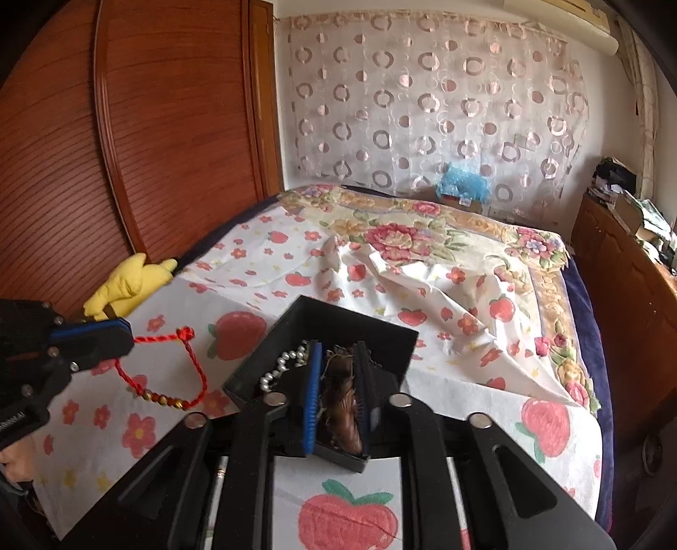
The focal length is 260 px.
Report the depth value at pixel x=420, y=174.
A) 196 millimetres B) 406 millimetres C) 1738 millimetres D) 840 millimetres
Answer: C) 1738 millimetres
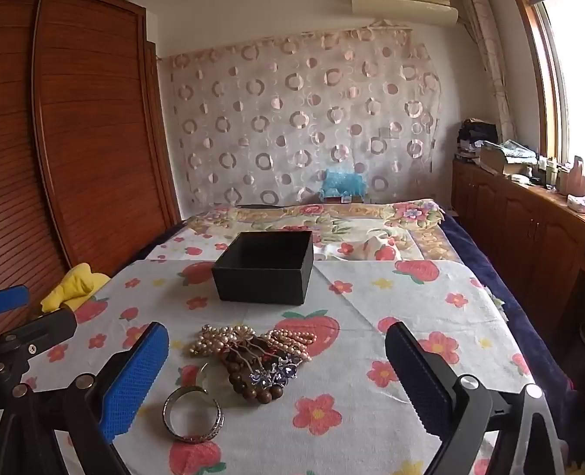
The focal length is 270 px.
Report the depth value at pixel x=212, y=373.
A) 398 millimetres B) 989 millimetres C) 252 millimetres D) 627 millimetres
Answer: C) 252 millimetres
